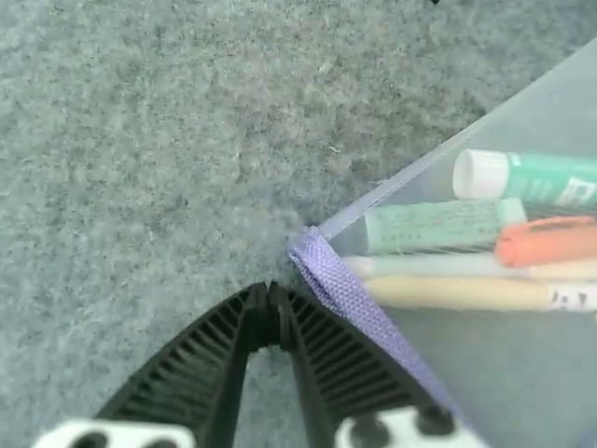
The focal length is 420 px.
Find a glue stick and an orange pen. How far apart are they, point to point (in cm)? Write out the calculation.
Glue stick: at (532, 177), depth ≈ 15.7 cm
Orange pen: at (547, 242), depth ≈ 15.2 cm
Difference across the image ≈ 2.4 cm
Depth difference = 15.7 − 15.2 = 0.5 cm
Distance = √(difference across the image² + depth difference²) = √(2.4² + 0.5²) = 2.5 cm
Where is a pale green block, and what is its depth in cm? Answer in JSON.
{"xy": [435, 229], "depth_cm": 15.4}
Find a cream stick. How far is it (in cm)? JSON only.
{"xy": [457, 293], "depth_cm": 14.9}
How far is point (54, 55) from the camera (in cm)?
16.2
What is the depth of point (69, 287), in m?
0.150
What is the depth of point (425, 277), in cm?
14.9
